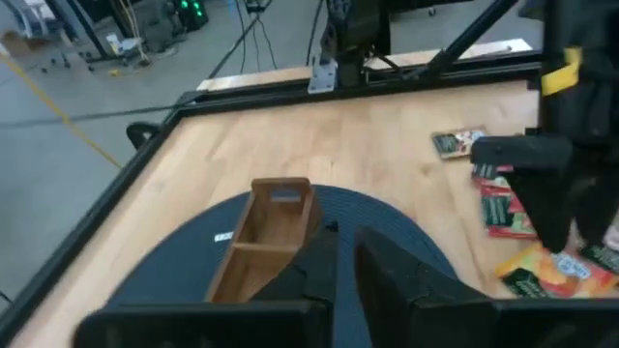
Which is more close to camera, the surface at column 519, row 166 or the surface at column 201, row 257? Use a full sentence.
Of the surface at column 519, row 166 and the surface at column 201, row 257, nearest the camera position is the surface at column 519, row 166.

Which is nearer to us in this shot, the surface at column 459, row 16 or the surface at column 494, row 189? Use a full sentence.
From the camera's viewpoint, the closer of the surface at column 459, row 16 and the surface at column 494, row 189 is the surface at column 494, row 189.

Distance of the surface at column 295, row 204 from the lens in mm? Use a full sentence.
From where the picture was taken, the surface at column 295, row 204 is about 367 millimeters away.

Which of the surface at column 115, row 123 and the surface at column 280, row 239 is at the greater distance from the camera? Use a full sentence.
Seen from the camera, of the surface at column 115, row 123 and the surface at column 280, row 239 the further one is the surface at column 115, row 123.

